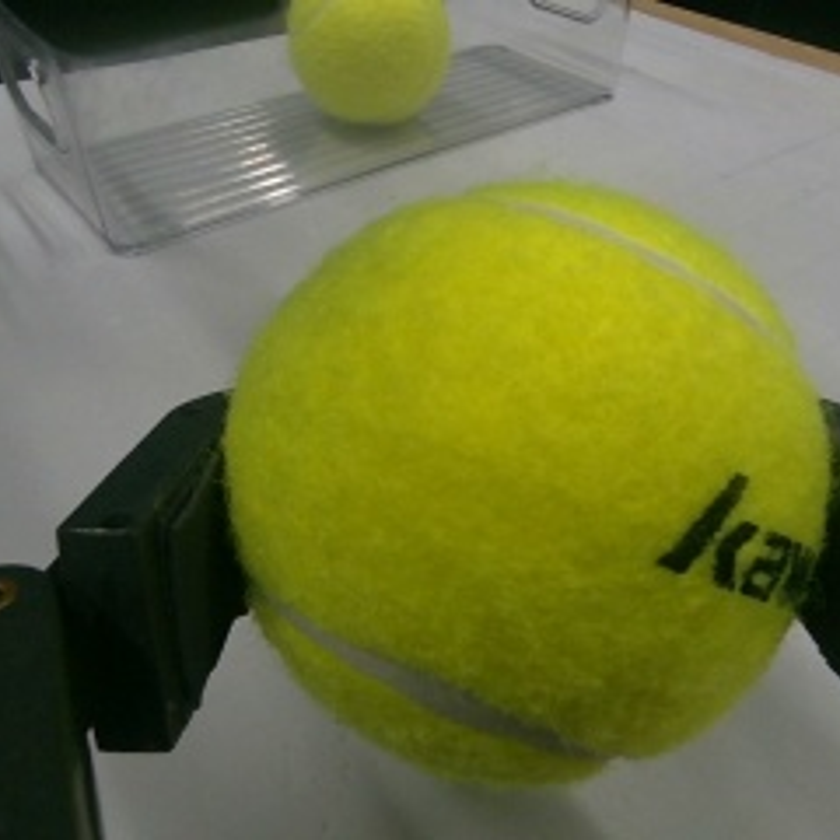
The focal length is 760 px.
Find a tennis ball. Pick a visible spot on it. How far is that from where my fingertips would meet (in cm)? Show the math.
Where the fingertips would meet: pixel (506, 464), depth: about 11.2 cm
Tennis ball: pixel (526, 442), depth: about 5.0 cm
Forward = object depth - fingertip depth = 5.0 - 11.2 = -6.2 cm
Right of the fingertips: about -0.4 cm
Down from the fingertips: about -0.5 cm
Straight-line distance = sqrt(forward^2 + right^2 + down^2) = sqrt((-6.2)^2 + (-0.4)^2 + (-0.5)^2) = 6.2 cm
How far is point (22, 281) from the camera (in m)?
0.239
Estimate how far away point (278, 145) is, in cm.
30.7
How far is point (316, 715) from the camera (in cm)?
13.8
